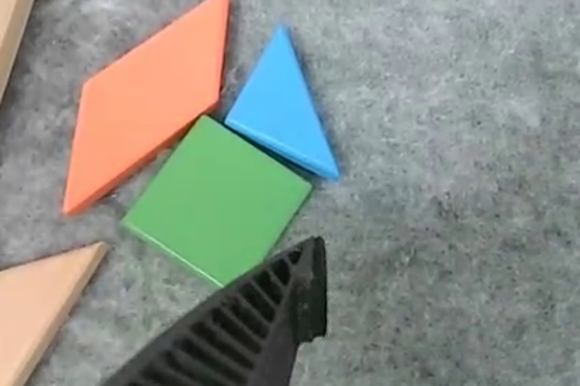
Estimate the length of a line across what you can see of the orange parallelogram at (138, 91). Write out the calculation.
Actual size ≈ 2.7 cm
Opposite edges: (115, 61), (176, 140)
Size in the image = sqrt((176 - 115)^2 + (140 - 61)^2) = 100 px
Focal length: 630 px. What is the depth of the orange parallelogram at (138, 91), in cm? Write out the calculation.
Distance from the camera = focal length * actual size / size in the image = 630 * 2.7 / 100 = 17.0 cm
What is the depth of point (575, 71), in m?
0.20
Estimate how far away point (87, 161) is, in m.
0.16
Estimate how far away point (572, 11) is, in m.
0.20
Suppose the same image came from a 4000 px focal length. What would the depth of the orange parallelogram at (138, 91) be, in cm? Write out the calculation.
Distance from the camera = focal length * actual size / size in the image = 4000 * 2.7 / 100 = 108.0 cm
